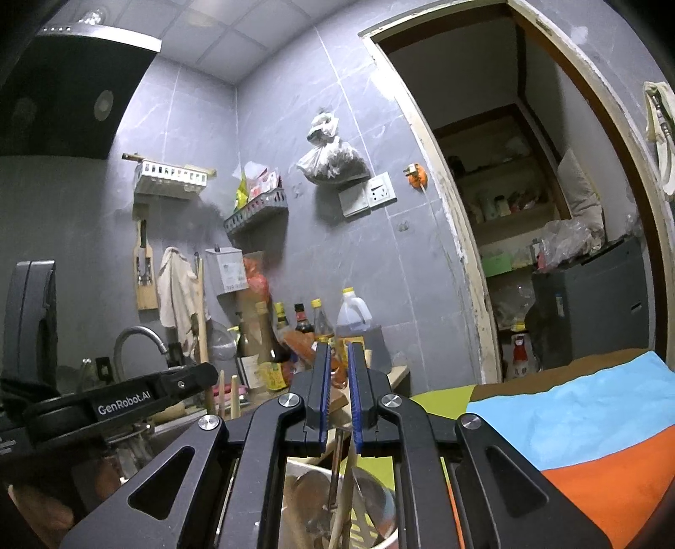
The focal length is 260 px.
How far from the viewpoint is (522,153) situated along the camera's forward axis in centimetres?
137.9

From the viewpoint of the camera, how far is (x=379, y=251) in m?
0.726

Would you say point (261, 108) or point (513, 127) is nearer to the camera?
point (261, 108)

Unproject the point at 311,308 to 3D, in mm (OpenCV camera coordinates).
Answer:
(-76, 89, 862)

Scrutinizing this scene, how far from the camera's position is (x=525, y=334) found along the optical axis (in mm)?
1283

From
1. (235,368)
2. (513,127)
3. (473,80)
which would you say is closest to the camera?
(235,368)

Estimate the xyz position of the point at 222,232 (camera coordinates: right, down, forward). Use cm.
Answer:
(-43.3, -19.3, 92.2)

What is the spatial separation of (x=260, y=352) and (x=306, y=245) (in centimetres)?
37.9

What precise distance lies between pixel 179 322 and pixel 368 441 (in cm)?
75.4

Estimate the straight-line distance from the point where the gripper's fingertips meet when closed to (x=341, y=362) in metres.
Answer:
0.596

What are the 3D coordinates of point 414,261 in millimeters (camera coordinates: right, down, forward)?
(215, -55, 673)

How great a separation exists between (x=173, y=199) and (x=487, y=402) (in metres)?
1.031

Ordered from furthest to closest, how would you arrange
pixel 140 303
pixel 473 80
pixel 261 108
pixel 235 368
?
pixel 473 80 → pixel 261 108 → pixel 235 368 → pixel 140 303

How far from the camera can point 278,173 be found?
930 mm

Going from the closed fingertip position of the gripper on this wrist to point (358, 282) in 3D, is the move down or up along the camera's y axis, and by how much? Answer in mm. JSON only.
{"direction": "up", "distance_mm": 36}

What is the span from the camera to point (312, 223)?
84.7 cm

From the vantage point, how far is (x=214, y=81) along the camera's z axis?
39.44 inches

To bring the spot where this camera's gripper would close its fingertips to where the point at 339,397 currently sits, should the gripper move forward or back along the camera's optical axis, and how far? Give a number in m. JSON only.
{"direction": "forward", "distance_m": 0.283}

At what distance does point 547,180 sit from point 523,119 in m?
0.509

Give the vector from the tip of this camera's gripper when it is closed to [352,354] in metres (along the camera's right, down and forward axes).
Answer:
(0.007, -0.005, -0.018)

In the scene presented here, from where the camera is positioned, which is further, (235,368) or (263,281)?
(263,281)

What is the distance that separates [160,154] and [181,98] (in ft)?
1.267

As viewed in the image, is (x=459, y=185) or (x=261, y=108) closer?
(x=261, y=108)

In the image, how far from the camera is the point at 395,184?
68.6cm

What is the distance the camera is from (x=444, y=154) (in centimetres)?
176.8

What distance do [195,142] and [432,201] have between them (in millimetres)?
965

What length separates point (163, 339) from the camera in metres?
0.636
